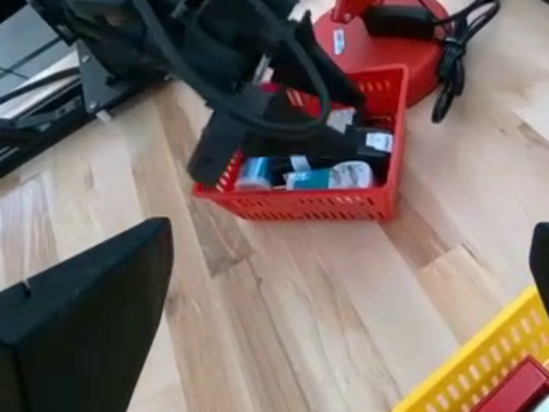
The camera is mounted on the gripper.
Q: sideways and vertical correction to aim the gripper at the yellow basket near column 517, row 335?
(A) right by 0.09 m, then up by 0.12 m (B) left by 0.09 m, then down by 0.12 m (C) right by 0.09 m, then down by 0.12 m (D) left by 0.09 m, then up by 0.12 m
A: C
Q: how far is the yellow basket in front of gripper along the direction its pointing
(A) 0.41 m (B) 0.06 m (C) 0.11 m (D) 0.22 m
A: C
